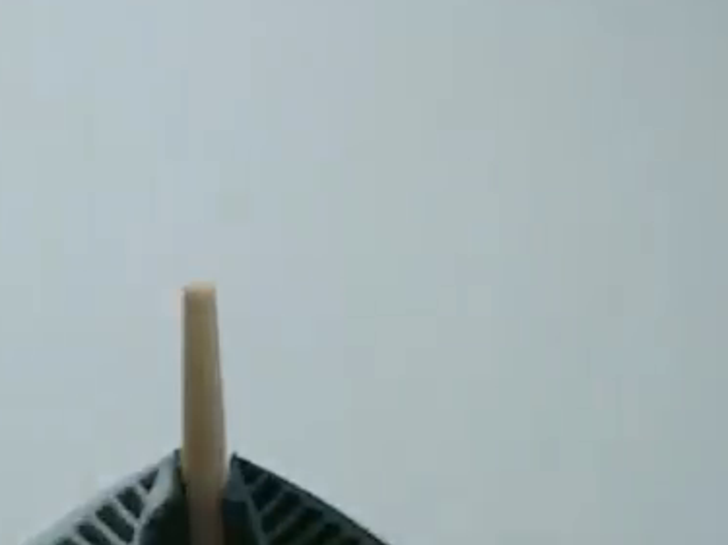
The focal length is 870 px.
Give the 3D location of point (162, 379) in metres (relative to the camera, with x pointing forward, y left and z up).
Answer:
(0.528, 0.124, -0.066)

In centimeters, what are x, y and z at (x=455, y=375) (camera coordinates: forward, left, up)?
(56.3, -5.8, -6.6)

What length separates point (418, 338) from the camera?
1.868 ft

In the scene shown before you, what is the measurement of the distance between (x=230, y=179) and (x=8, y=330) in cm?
17.7

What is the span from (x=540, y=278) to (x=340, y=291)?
0.452ft

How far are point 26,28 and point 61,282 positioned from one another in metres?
0.203

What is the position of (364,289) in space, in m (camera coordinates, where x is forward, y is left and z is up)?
(0.577, 0.000, -0.012)

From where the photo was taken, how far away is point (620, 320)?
23.76 inches

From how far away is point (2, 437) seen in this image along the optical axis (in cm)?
49.6

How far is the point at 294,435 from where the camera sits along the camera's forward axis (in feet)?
1.738

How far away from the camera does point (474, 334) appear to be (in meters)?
0.578

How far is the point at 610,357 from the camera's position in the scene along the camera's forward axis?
590mm

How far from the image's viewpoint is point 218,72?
63.3 cm

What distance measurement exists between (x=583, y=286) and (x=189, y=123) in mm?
292

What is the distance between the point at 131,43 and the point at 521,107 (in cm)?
28.8

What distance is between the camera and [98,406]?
51.4 cm

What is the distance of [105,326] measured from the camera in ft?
1.755

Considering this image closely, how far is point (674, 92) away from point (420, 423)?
0.339m

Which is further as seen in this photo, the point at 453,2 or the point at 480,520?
the point at 453,2
